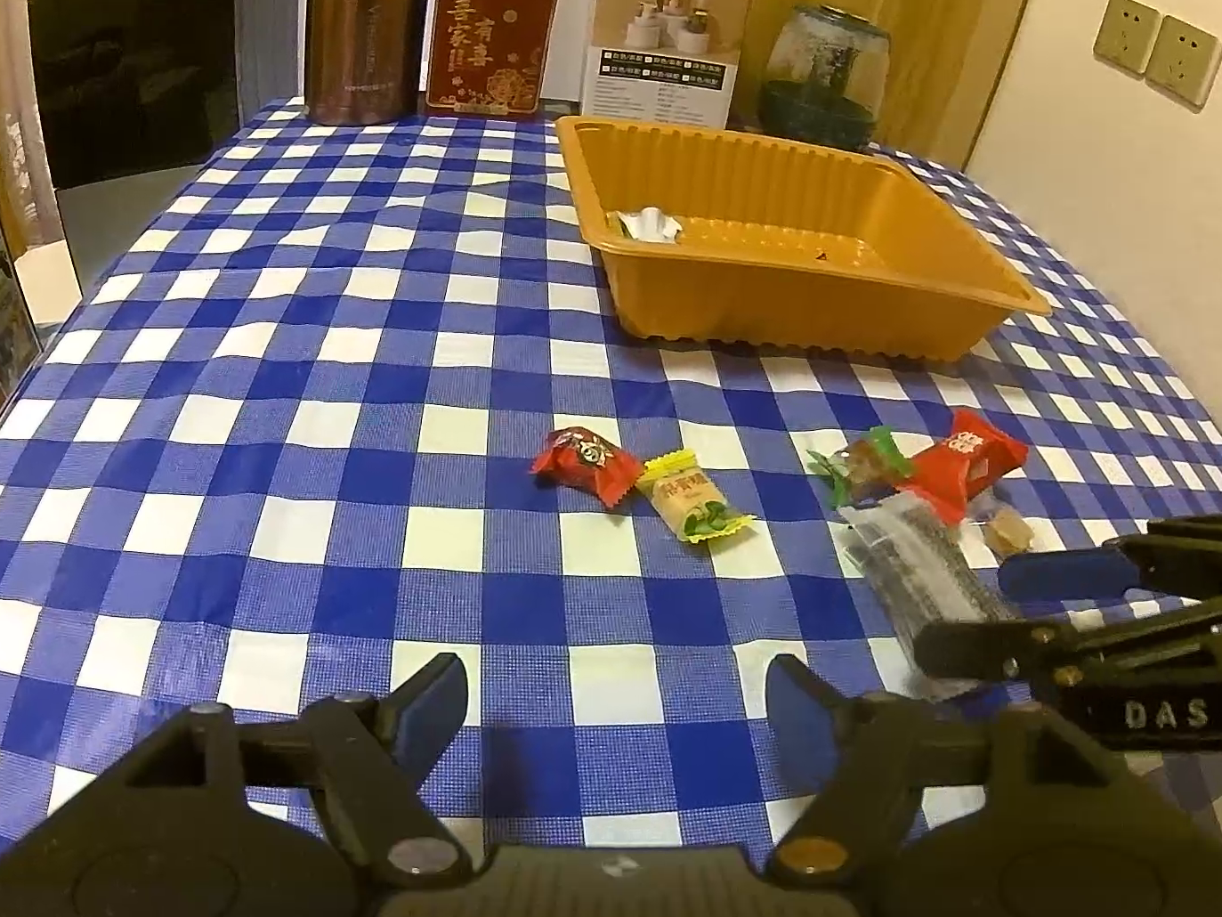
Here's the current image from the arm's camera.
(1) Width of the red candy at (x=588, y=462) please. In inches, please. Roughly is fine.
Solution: Roughly 1 inch.
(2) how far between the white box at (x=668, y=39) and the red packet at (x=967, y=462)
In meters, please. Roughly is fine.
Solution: Roughly 0.45 meters.
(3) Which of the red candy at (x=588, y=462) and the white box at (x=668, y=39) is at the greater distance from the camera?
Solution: The white box.
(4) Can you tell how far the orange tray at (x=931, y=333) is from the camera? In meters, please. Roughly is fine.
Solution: Roughly 0.35 meters.
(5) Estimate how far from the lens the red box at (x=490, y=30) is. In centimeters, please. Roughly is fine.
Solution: Roughly 48 centimeters.
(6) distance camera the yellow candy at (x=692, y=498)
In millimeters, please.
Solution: Roughly 250 millimeters.
